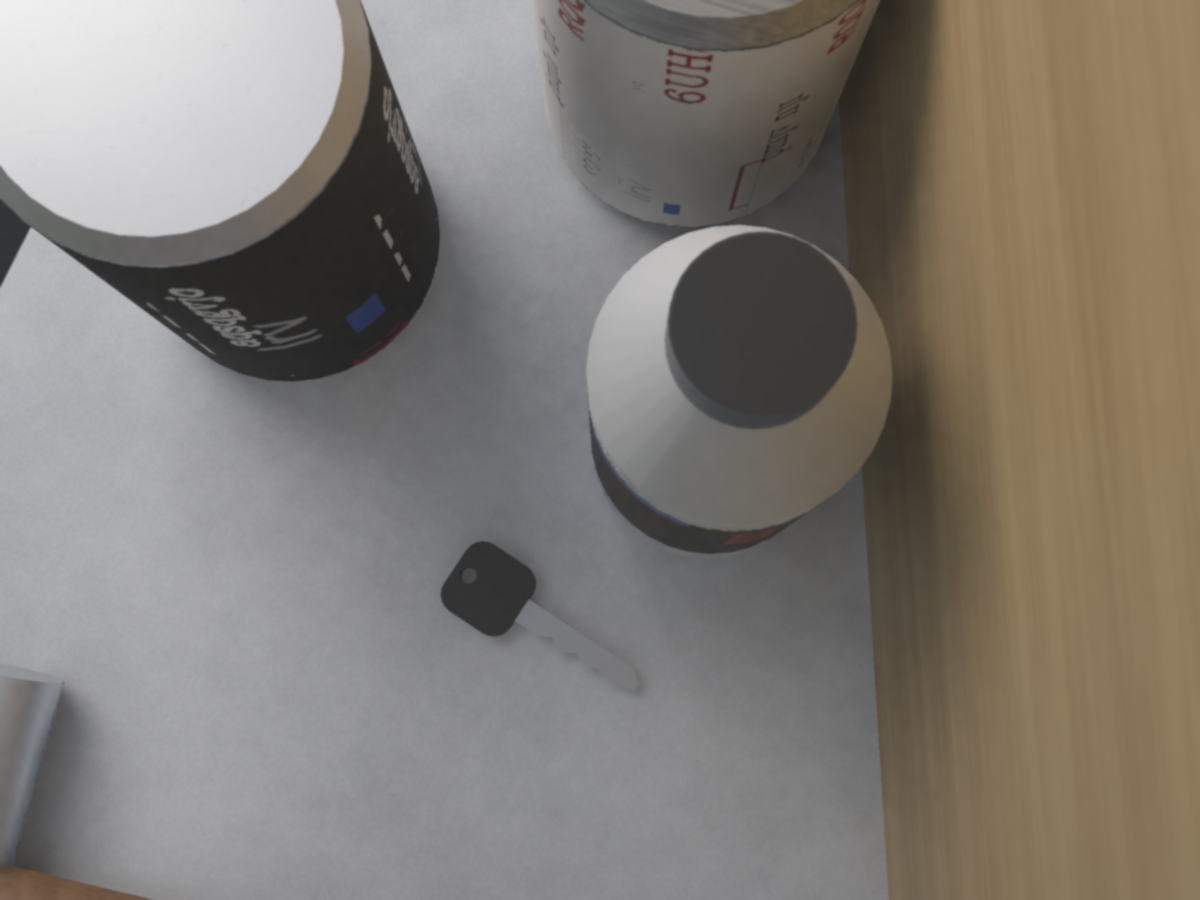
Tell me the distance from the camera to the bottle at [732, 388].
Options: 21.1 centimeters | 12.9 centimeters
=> 21.1 centimeters
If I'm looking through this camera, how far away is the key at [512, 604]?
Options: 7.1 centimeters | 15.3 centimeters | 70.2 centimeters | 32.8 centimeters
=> 32.8 centimeters
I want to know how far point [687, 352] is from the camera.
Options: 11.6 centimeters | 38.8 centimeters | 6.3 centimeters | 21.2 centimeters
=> 21.2 centimeters
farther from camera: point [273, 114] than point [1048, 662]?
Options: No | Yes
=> Yes
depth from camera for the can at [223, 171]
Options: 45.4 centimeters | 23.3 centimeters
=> 23.3 centimeters
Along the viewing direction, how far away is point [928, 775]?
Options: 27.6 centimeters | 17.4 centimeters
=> 27.6 centimeters
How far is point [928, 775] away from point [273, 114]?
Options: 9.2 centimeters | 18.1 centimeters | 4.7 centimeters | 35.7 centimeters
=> 18.1 centimeters
